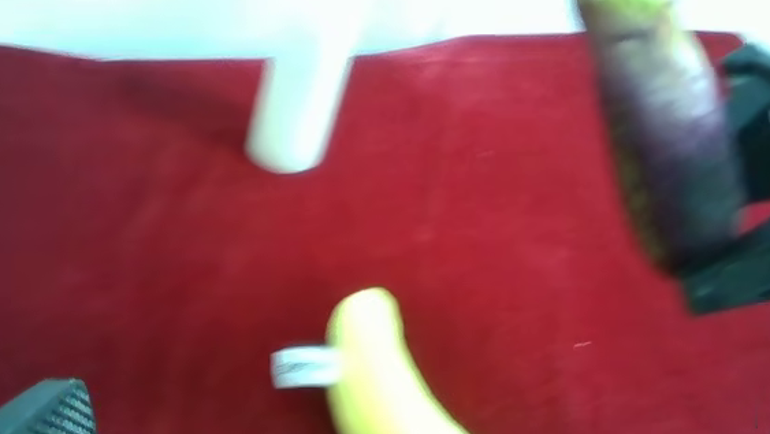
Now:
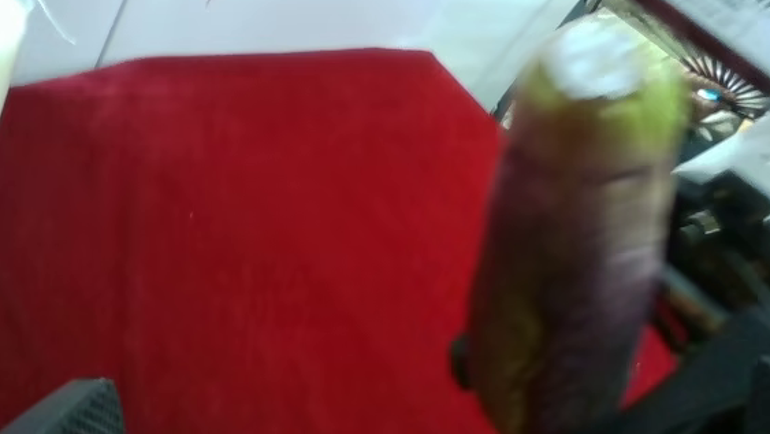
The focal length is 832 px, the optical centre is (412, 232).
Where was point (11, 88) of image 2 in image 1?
[363, 56]
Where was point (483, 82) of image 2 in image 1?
out of view
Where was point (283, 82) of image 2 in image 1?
[582, 56]
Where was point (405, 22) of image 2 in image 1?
[710, 2]
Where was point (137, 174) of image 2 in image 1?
[447, 121]
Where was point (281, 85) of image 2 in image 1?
[579, 58]
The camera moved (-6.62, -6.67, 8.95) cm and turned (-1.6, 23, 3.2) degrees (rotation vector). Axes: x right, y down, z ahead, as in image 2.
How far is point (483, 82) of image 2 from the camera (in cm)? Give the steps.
Match in image 1: out of view, so can't triangulate
Depth ≈ 115.5 cm
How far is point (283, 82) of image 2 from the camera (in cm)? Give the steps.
Match in image 1: (582, 56)
Lens distortion: small
Without the rotation = (582, 56) rotated by (1.6, -23, -3.2) degrees = (233, 31)
Shift in y = 31 - 82 = -51 px
Pixels from centre = 31 - 232 = -201 px
Depth = (focal length * move down - pixels from centre * move ahead) / shift = (832 * (-6.67) - (-201) * 8.95) / (-51) = (-5549.44 - (-1798.95)) / (-51) = -3750.49 / (-51) = 73.5 cm
